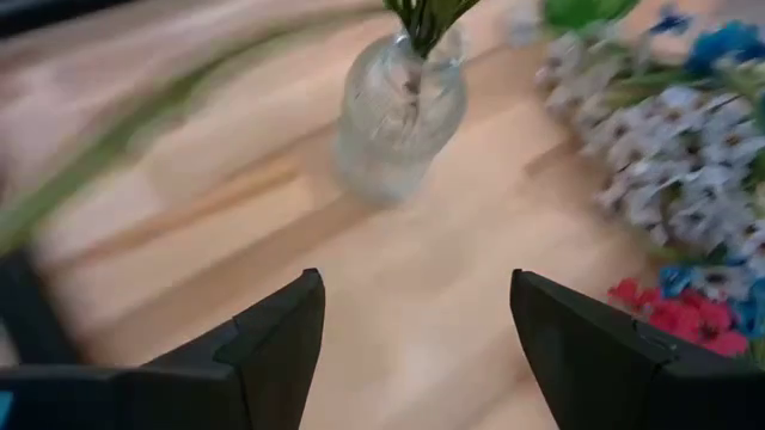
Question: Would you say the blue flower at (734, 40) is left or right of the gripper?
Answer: right

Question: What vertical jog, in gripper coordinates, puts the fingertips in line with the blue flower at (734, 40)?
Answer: up by 84 mm

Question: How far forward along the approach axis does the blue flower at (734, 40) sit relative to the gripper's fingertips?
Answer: 235 mm

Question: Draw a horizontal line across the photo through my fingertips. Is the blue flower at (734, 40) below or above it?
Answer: above

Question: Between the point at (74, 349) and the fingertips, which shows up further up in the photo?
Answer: the fingertips

